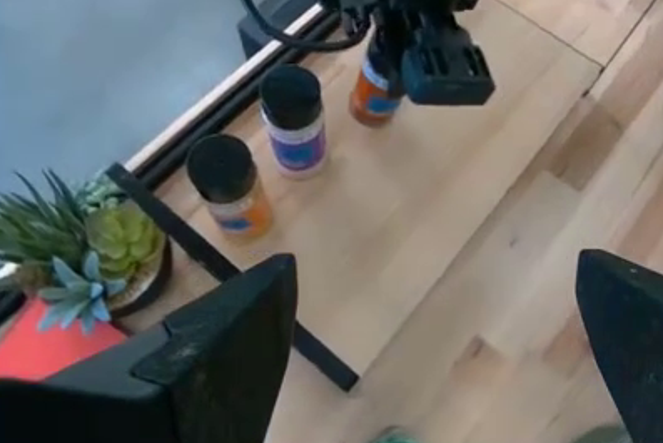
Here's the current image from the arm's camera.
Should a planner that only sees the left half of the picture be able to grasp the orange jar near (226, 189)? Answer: yes
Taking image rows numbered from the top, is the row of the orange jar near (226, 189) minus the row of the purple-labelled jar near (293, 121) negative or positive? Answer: positive
